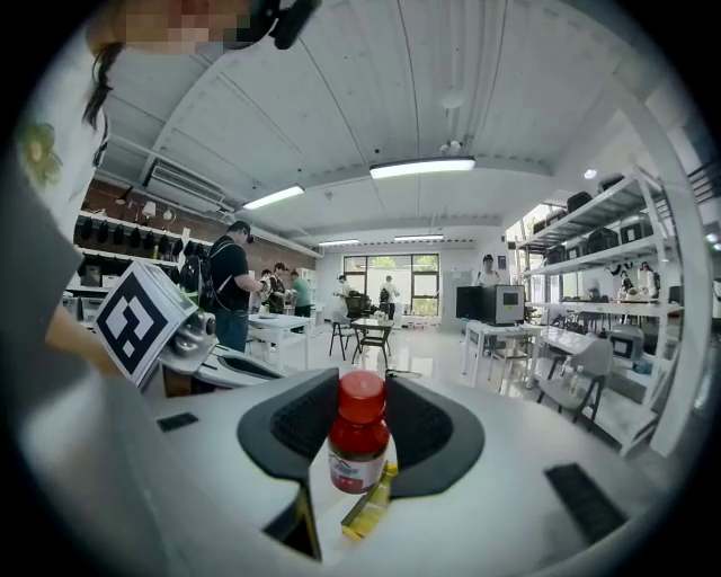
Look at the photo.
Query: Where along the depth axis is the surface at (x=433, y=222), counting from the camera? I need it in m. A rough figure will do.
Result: 3.43m
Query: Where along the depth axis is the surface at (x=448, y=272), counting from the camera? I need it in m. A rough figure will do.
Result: 4.90m
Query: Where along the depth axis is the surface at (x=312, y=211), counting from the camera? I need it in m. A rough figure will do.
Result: 3.51m
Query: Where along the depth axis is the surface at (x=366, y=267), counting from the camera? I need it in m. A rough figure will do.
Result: 5.19m
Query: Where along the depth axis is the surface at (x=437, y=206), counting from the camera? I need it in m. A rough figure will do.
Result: 3.10m
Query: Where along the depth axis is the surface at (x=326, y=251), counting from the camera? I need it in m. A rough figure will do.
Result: 5.35m
